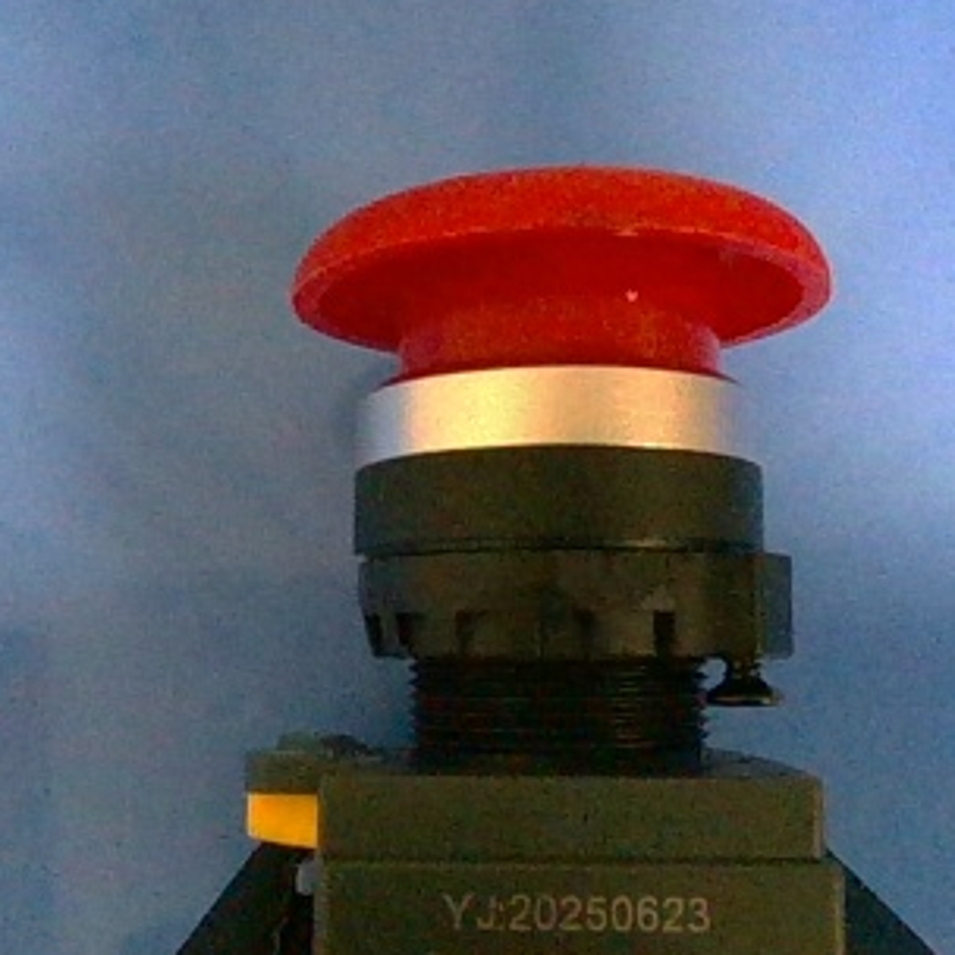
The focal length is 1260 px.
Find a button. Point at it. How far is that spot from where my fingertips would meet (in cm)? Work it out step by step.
Where the fingertips would meet: pixel (523, 819), depth: about 10.2 cm
Button: pixel (560, 265), depth: about 8.2 cm
Ahead = object depth - fingertip depth = 8.2 - 10.2 = -2.0 cm
Right of the fingertips: about 0.1 cm
Down from the fingertips: about -4.0 cm
Total distance = sqrt(ahead^2 + right^2 + down^2) = sqrt((-2.0)^2 + 0.1^2 + (-4.0)^2) = 4.5 cm
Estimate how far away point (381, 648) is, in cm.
8.6
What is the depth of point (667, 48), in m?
0.12
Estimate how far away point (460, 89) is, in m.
0.12
